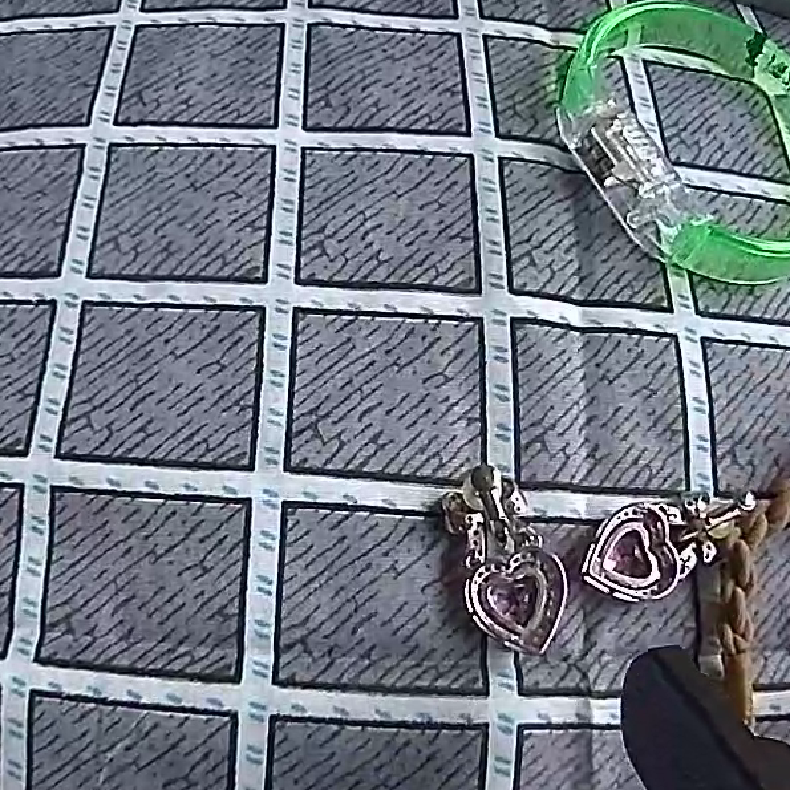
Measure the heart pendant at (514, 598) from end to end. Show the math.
Physical span ~ 1.8 cm
Edge pixels: (494, 639), (539, 550)
Span in the image = sqrt((539 - 494)**2 + (639 - 550)**2) = 100 px
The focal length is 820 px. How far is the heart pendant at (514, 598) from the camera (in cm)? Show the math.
Distance from the camera = focal length * physical span / span in the image = 820 * 1.8 / 100 = 14.8 cm
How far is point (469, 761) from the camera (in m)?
0.129
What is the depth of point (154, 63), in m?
0.181
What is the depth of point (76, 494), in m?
0.149
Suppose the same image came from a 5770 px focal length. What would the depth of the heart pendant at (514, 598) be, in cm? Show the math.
Distance from the camera = focal length * physical span / span in the image = 5770 * 1.8 / 100 = 103.9 cm
